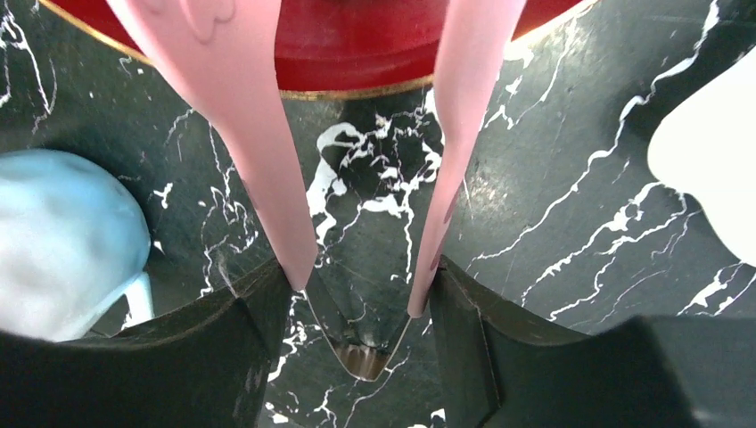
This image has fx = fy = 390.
Input: Fingertips to the red plate located at (355, 45): how far, in millimetres?
Output: Approximately 85 millimeters.
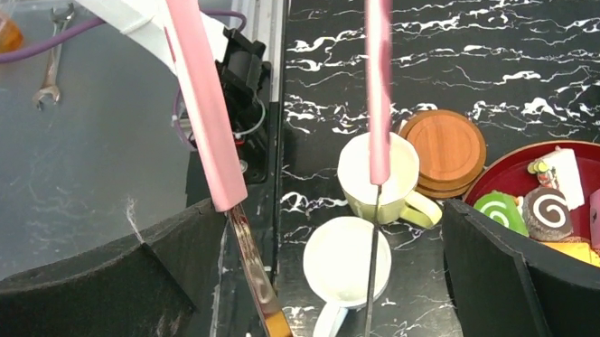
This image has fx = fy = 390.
Input: Fingertips to the white mug located at (337, 248): how far, in millimetres?
Output: Approximately 270 millimeters.
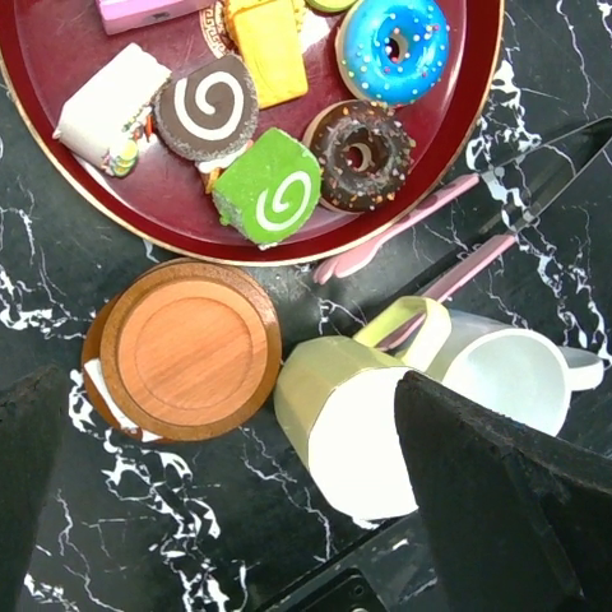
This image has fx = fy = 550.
Input: Fingertips to the white mug located at (500, 364): how far, in millimetres?
Output: Approximately 251 millimeters.
